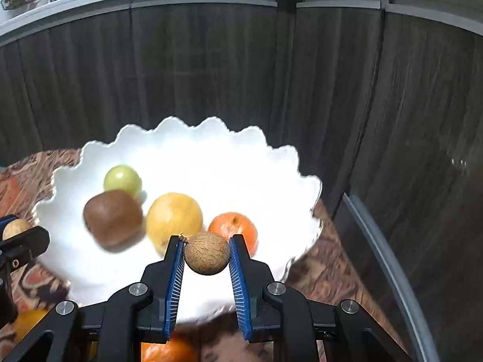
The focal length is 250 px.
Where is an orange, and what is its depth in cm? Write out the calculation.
Pixel: (227, 224)
Opposite edges: (216, 217), (256, 240)
Span in the image = sqrt((256 - 216)^2 + (240 - 217)^2) = 46 px
Actual span ≈ 4.3 cm
Depth = focal length * actual span / span in the image = 250 * 4.3 / 46 = 23.4 cm
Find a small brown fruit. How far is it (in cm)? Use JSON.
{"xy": [207, 253], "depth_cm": 10.7}
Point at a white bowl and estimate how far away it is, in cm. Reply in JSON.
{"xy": [227, 170], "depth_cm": 31.9}
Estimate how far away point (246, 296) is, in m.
0.08
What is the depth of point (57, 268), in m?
0.16
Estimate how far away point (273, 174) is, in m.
0.28
